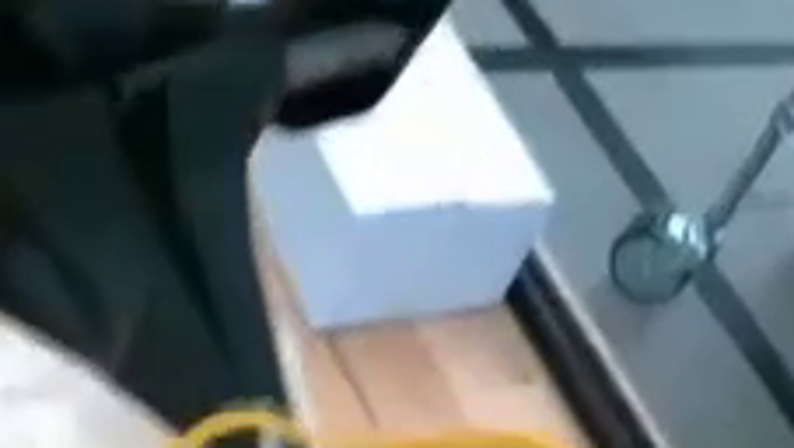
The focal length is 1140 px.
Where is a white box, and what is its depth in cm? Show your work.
Position in the image: (400, 194)
Endpoints: (290, 272), (514, 136)
Size in the image = √((514 − 290)² + (272 − 136)²) = 262 px
True size ≈ 12.2 cm
Distance = focal length × true size / size in the image = 1140 × 12.2 / 262 = 53.1 cm
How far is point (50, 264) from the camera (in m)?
0.209
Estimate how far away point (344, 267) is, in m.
0.497
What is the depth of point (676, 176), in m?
1.958
